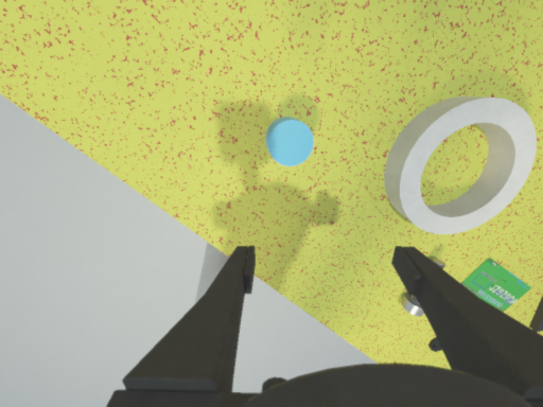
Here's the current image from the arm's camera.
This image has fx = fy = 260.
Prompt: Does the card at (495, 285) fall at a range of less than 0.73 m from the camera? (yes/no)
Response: Yes.

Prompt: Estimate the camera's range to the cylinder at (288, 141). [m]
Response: 0.182 m.

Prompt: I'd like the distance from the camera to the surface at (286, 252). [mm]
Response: 244 mm.

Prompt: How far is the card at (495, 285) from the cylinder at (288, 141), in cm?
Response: 29.4 cm.

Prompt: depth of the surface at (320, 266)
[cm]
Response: 25.5 cm.

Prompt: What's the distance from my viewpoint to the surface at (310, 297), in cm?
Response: 27.0 cm.

